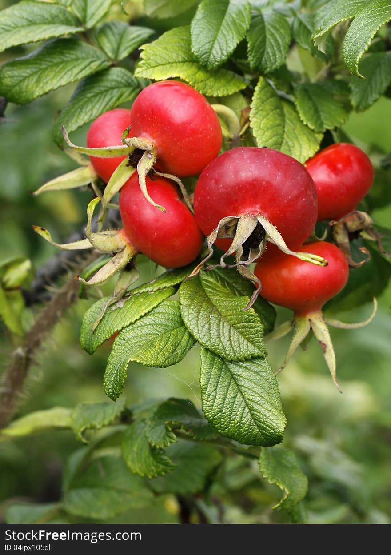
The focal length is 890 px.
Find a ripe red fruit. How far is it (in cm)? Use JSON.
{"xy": [305, 294], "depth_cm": 21.2}
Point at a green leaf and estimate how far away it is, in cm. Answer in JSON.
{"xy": [184, 65], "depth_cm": 22.9}
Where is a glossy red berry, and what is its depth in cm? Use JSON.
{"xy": [257, 193], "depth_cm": 20.2}
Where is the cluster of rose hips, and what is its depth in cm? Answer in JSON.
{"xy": [226, 205], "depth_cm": 20.2}
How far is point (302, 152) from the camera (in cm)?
22.7
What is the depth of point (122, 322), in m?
0.21
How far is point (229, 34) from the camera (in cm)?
22.8
